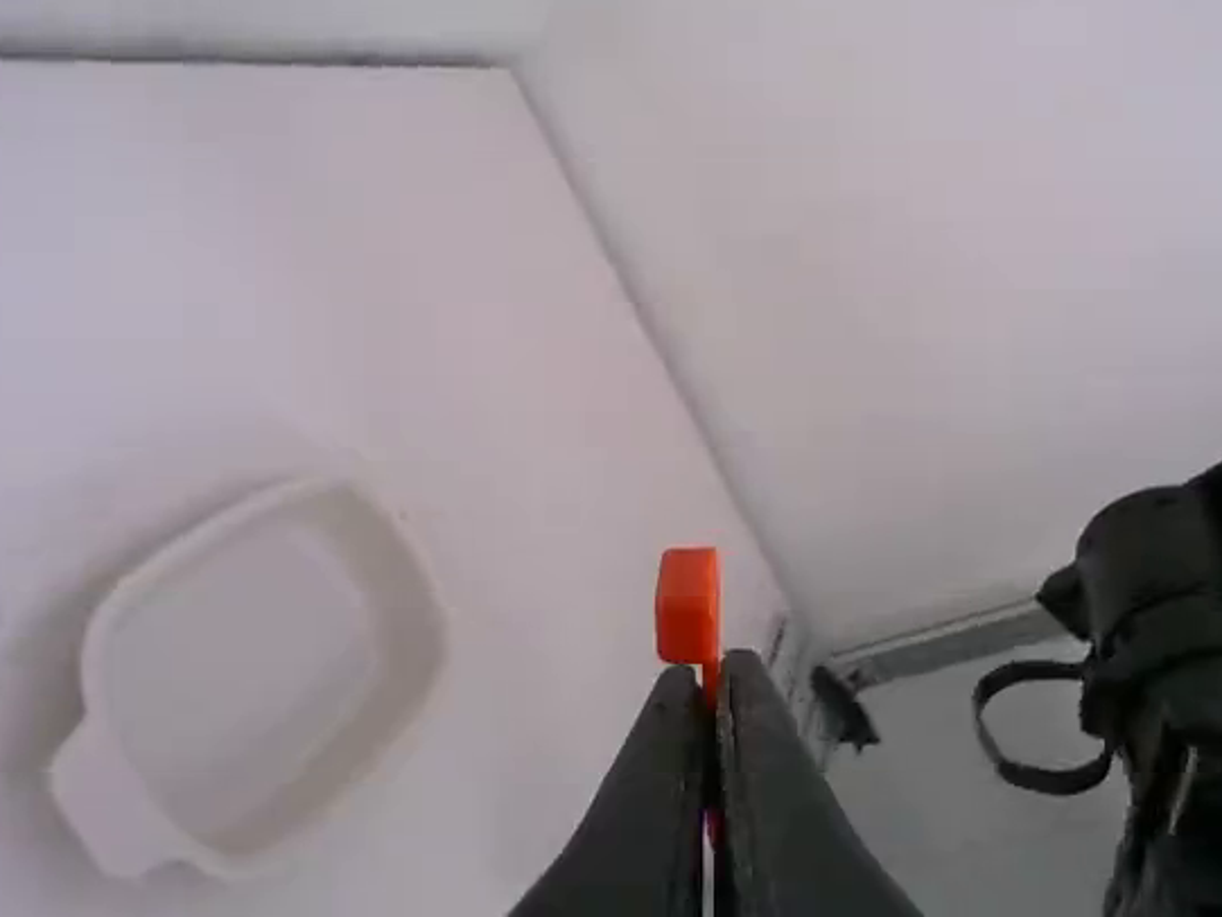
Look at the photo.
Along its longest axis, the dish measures 21.0 cm.
